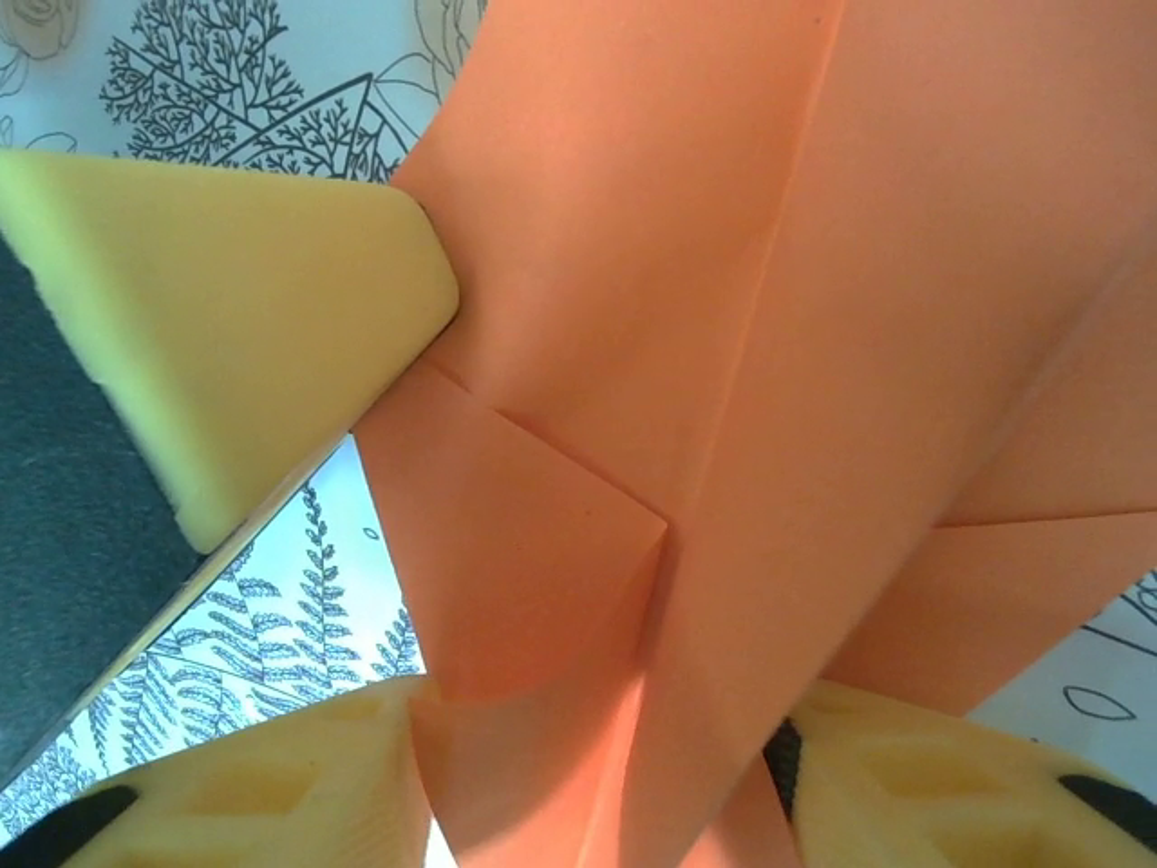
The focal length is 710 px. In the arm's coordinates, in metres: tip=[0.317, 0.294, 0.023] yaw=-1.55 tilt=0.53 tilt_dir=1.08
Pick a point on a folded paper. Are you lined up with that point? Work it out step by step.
Folded paper: pixel (722, 362)
Going straight down, the gripper lands at: (592, 702)
Gap right in the image: about 0.016 m
Gap up in the image: about 0.045 m
Image right, in the arm's axes = (cos(yaw), sin(yaw)) = (cos(-1.55), sin(-1.55)) = (0.021, -1.000)
Image up, in the arm's axes = (-sin(yaw), cos(yaw)) = (1.000, 0.021)
Move = gap right * image right + gap up * image up = 0.016 * (0.021, -1.000) + 0.045 * (1.000, 0.021) = (0.045, -0.015) m
Target = tip + move = (0.317, 0.294) + (0.045, -0.015) = (0.362, 0.279) m
Length of the move = sqrt(0.045^2 + (-0.015)^2) = 0.047 m
Lined up (within 0.02 m)? 0.047 >= 0.02, so no
